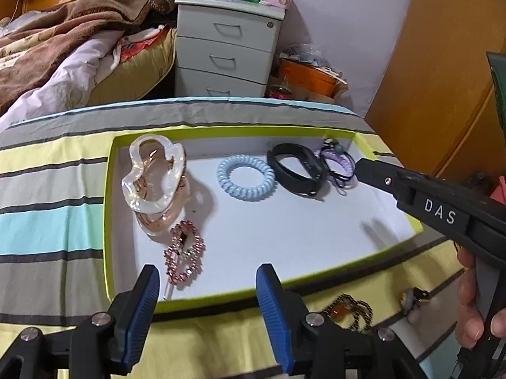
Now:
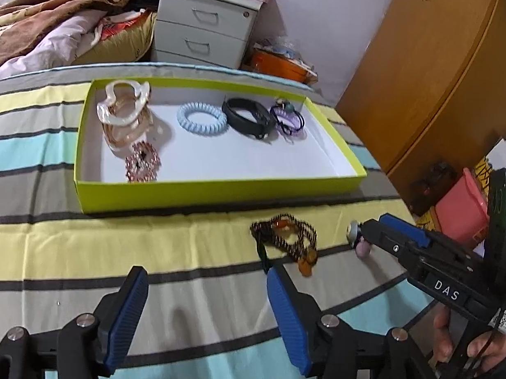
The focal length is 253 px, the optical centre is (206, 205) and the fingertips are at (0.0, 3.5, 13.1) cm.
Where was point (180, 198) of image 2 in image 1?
[230, 295]
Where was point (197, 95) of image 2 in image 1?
[237, 145]
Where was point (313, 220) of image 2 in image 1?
[369, 294]
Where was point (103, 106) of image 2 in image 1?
[130, 184]
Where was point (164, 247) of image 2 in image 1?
[215, 351]
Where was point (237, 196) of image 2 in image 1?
[293, 283]
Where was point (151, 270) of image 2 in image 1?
[203, 378]
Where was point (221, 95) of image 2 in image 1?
[264, 142]
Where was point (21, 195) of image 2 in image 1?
[48, 291]
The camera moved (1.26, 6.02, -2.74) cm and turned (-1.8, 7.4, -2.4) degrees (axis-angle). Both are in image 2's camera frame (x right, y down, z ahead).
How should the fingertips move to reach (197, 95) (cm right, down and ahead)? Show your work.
Same point in image 1: (237, 145)
Lens distortion: too large to triangulate
Depth ≈ 27.5 cm
Right of the camera ≈ -1.1 cm
Down from the camera ≈ -12.8 cm
From the fingertips = (right, down, depth) - fingertips = (-1.1, -12.8, 27.5) - (0.0, 3.5, 13.1) = (-1.1, -16.3, 14.4) cm
Is that point where the fingertips would close? no
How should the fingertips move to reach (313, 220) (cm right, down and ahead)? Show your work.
Same point in image 1: (369, 294)
Lens distortion: too large to triangulate
Depth ≈ 22.0 cm
Right of the camera ≈ 9.9 cm
Down from the camera ≈ 1.3 cm
From the fingertips = (right, down, depth) - fingertips = (9.9, 1.3, 22.0) - (0.0, 3.5, 13.1) = (9.9, -2.2, 8.9) cm
Is that point where the fingertips would close? no
